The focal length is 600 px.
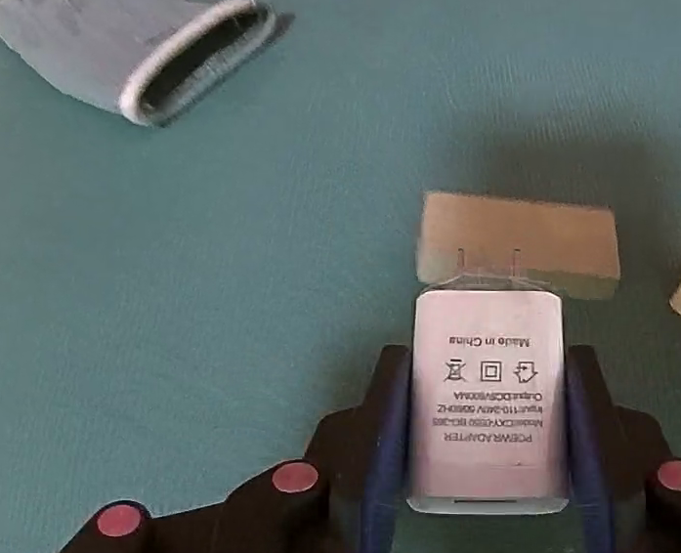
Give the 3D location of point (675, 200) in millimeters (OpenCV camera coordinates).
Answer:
(120, -26, 192)

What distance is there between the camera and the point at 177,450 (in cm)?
16.1

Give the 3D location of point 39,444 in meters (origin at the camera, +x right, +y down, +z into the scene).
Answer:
(-0.094, 0.052, 0.164)

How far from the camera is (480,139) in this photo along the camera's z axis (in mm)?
220

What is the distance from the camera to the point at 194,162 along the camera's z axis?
0.23 meters

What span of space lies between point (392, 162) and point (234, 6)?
102 millimetres

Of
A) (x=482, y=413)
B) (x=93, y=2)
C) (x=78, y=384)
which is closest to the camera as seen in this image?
(x=482, y=413)

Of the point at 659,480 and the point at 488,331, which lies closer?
the point at 659,480

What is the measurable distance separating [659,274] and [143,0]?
10.80 inches

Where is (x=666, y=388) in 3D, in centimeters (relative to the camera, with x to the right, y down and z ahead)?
(9.1, 3.5, 15.3)

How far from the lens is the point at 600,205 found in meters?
0.20

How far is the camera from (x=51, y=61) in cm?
26.2

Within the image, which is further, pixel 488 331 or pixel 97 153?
pixel 97 153

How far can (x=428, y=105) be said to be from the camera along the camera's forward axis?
0.771 ft

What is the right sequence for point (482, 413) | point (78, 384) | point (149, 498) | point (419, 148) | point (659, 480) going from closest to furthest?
1. point (659, 480)
2. point (482, 413)
3. point (149, 498)
4. point (78, 384)
5. point (419, 148)

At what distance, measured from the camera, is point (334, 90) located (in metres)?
0.25

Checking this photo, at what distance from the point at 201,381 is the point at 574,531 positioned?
0.11 m

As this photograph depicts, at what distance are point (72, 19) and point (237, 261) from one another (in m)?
0.18

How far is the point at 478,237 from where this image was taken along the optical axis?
0.574 feet

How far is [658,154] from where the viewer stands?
0.21 m

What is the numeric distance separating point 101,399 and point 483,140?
0.16 metres

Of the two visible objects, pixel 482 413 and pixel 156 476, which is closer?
pixel 482 413
